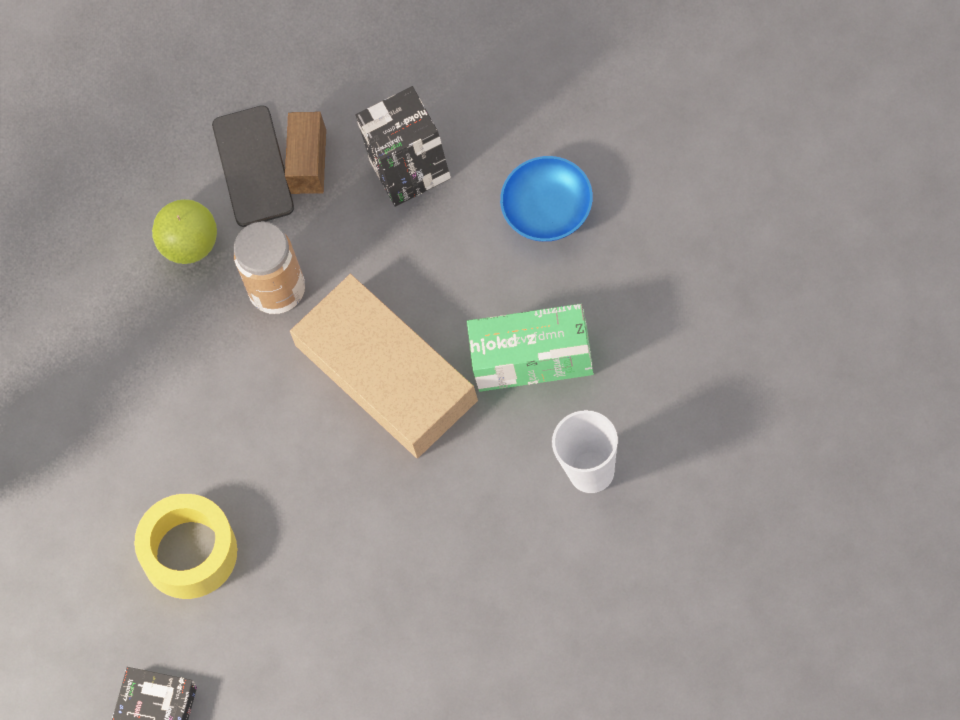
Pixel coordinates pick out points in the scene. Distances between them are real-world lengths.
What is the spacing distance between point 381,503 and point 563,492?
21.1cm

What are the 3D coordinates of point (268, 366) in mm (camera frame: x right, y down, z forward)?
(-248, 8, 4823)

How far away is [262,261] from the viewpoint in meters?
4.732

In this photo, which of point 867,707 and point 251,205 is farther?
point 251,205

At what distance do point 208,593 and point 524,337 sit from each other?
46.7 centimetres

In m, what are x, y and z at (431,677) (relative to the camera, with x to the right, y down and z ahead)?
(-0.055, 0.359, 4.660)

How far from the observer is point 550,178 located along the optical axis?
4867mm

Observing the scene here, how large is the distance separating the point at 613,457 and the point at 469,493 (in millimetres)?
195

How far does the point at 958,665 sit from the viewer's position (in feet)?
15.095

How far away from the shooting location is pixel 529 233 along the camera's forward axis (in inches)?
190.42

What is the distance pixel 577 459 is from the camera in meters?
4.735

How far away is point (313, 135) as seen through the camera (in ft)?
15.972

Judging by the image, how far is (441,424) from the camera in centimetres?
474.2

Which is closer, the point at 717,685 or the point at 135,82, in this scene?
the point at 717,685

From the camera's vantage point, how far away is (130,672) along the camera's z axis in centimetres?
466.7

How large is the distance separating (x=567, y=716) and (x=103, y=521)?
23.38 inches

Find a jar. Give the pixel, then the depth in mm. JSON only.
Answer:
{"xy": [269, 267], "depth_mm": 4729}

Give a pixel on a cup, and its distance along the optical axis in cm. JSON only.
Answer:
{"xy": [586, 449], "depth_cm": 473.0}
